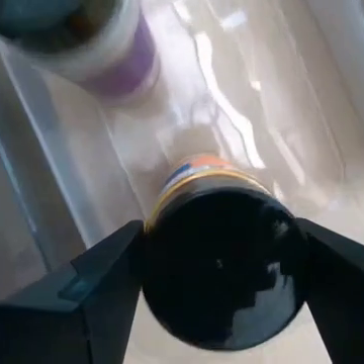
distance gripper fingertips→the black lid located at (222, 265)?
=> About 0.025m from the black lid located at (222, 265).
